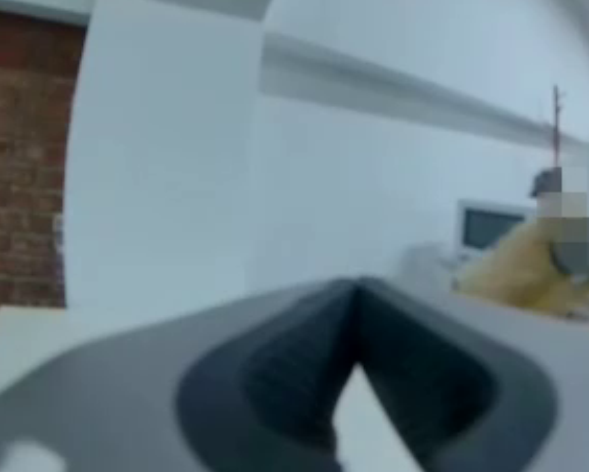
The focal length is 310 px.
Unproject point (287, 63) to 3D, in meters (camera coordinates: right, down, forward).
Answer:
(-0.038, -0.538, 0.899)

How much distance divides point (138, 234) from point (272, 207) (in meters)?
0.423

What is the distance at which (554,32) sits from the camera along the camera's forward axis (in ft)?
5.113

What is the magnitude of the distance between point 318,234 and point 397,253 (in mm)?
414

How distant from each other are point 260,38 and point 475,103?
1136mm

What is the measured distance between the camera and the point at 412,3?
89.4 centimetres

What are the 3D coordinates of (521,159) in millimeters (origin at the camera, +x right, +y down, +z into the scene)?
(1509, -417, 1740)

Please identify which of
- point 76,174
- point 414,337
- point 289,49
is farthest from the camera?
point 289,49

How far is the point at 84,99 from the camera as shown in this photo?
0.567 metres

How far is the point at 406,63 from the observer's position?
0.945 m

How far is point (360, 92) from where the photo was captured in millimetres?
1049

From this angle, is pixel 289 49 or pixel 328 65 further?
pixel 328 65

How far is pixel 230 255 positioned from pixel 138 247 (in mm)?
212

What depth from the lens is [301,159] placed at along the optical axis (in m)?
1.007

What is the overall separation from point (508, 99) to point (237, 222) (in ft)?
5.037

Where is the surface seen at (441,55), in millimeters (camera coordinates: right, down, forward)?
(592, -702, 1021)

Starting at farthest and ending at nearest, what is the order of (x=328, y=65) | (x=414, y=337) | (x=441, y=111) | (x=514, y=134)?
1. (x=514, y=134)
2. (x=441, y=111)
3. (x=328, y=65)
4. (x=414, y=337)

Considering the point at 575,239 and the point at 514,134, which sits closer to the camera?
the point at 575,239

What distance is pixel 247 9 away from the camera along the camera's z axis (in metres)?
0.628

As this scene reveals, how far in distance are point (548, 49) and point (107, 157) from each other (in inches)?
104.55

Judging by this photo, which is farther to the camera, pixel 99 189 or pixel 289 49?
pixel 289 49

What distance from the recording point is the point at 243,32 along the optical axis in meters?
0.656

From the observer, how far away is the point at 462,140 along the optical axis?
138.8 cm
